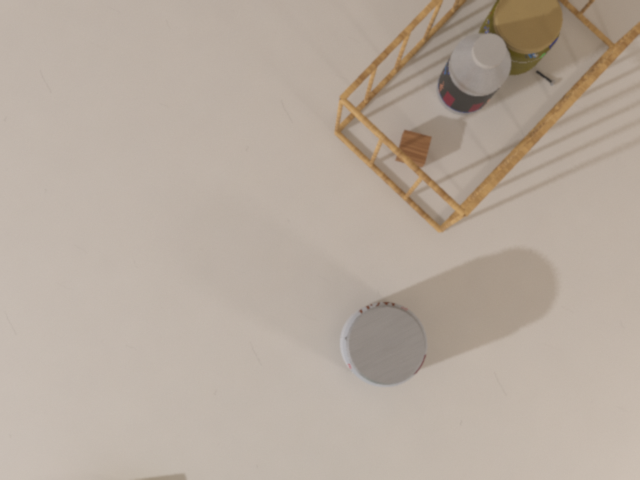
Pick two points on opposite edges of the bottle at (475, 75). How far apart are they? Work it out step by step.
Physical size ≈ 5.3 cm
Edge pixels: (450, 58), (497, 89)
Size in the image = √((497 - 450)² + (89 - 58)²) = 56 px
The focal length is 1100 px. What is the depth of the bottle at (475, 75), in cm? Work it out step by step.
Distance = focal length × physical size / size in the image = 1100 × 5.3 / 56 = 104.1 cm
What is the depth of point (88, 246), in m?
1.154
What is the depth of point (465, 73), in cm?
103.8
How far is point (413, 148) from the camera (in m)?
1.136
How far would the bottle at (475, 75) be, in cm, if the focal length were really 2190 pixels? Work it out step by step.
Distance = focal length × physical size / size in the image = 2190 × 5.3 / 56 = 207.3 cm
